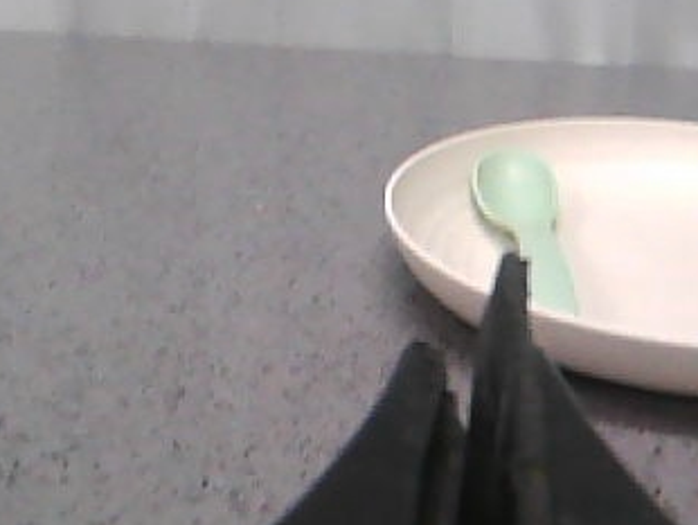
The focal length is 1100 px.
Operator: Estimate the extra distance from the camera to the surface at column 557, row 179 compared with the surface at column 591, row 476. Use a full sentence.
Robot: Behind the surface at column 591, row 476, at a greater camera distance, sits the surface at column 557, row 179, by 387 mm.
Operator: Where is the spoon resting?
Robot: The spoon is in the shallow dish.
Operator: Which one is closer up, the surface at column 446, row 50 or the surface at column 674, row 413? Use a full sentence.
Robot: Between the surface at column 446, row 50 and the surface at column 674, row 413, the one more in the foreground is the surface at column 674, row 413.
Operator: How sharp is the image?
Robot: Somewhat blurry and low in detail.
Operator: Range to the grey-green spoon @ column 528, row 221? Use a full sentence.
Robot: In this image, the depth of the grey-green spoon @ column 528, row 221 is roughly 425 mm.
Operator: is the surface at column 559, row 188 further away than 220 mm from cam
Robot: Yes
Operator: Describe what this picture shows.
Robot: A dark gripper is in front of a pale, shallow dish holding a light green spoon on a speckled grey surface.
